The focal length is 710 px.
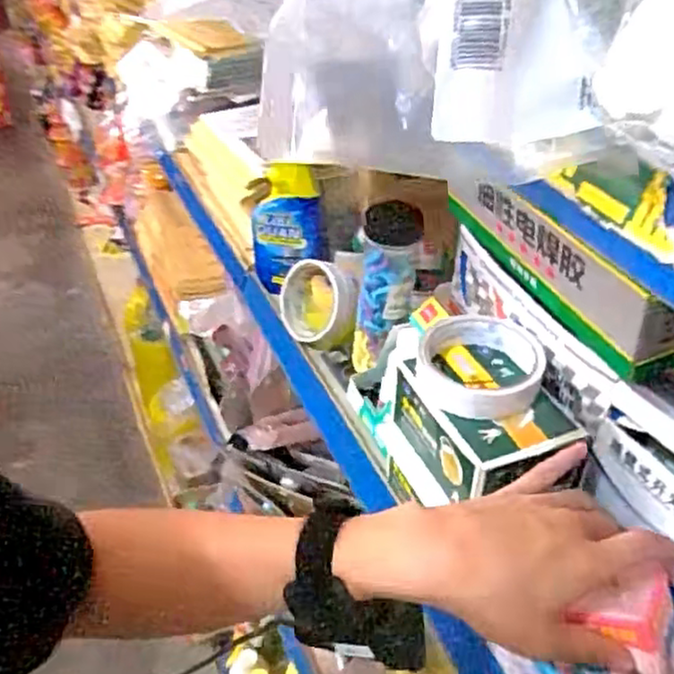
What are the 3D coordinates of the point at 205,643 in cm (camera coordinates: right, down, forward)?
(-25.4, 59.4, 137.5)

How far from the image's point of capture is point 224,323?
1092mm

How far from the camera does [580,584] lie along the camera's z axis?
376 millimetres

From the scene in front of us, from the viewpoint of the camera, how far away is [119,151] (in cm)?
171.4

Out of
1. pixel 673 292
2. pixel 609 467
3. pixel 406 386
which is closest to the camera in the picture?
pixel 673 292

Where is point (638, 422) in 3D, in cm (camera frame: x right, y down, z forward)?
(19.0, 5.4, 44.7)

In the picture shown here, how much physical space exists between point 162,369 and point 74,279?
0.616 metres

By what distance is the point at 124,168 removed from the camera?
164.6 cm

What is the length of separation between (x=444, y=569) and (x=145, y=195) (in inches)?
53.43

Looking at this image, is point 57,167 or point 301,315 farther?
point 57,167

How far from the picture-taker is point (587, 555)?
38.1 cm

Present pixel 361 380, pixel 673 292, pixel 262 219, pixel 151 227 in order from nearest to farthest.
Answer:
pixel 673 292
pixel 361 380
pixel 262 219
pixel 151 227

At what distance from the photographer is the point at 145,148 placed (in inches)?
40.13

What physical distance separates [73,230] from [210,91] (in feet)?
5.823

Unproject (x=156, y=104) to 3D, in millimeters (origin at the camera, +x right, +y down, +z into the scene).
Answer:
(-246, -317, 970)

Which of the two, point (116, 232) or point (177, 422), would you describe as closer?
point (177, 422)

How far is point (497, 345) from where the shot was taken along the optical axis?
549 mm

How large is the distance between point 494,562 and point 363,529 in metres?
0.071

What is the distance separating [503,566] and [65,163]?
2.697 metres

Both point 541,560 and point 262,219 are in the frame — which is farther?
point 262,219

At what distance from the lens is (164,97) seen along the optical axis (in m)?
0.945

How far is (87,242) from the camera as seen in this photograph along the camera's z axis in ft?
8.036

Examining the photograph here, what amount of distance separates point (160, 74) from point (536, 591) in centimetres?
84.2
